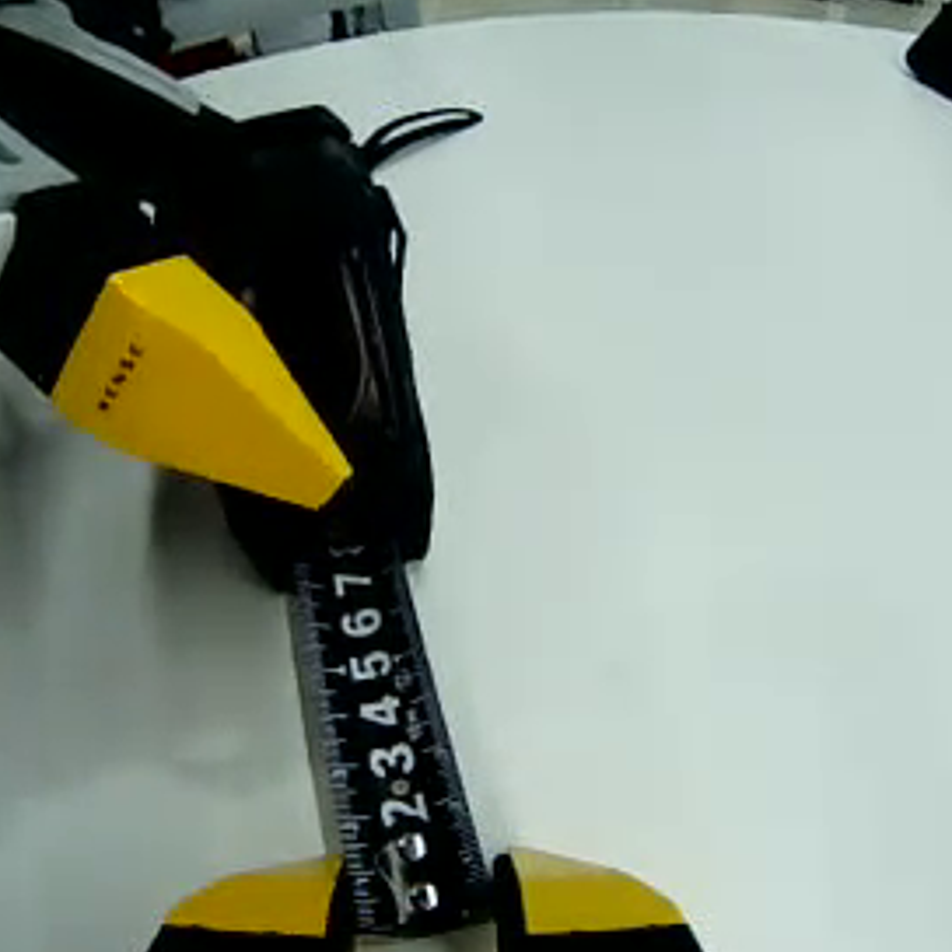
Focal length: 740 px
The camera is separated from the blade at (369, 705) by 12.9 cm.
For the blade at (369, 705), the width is 2.4 cm.
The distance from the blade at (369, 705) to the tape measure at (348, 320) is 7.0 cm.
